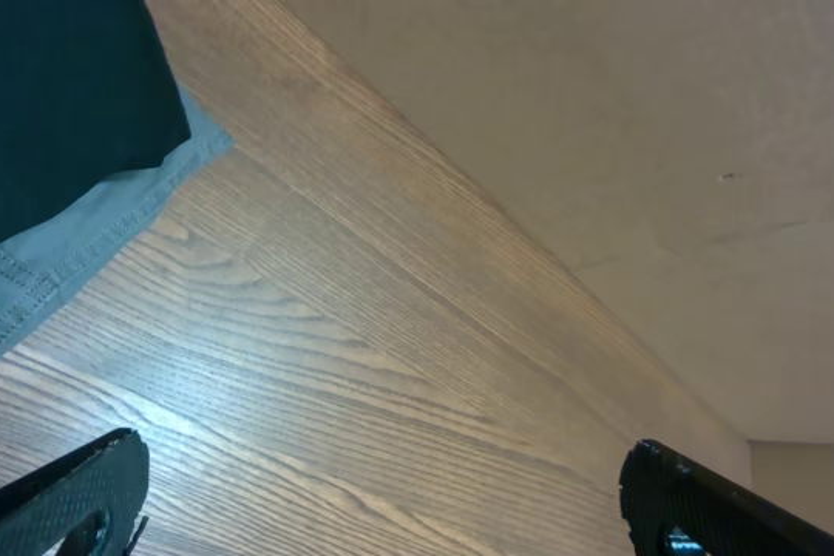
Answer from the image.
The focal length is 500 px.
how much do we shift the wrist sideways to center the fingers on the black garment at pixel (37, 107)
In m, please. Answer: 0.150 to the left
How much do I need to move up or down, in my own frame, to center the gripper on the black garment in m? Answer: 0.045 up
